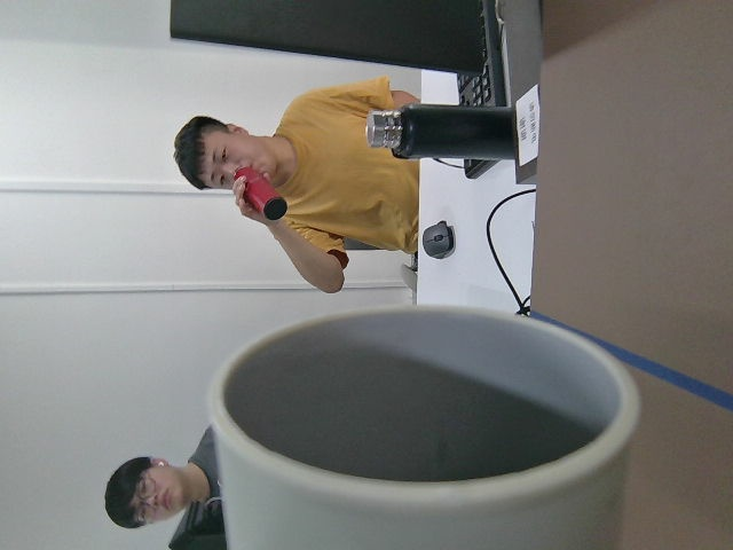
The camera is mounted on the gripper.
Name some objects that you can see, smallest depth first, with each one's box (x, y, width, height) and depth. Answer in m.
1. black monitor: [171, 0, 312, 74], 0.553 m
2. black bottle: [366, 103, 148, 57], 0.664 m
3. black computer mouse: [423, 220, 32, 39], 1.020 m

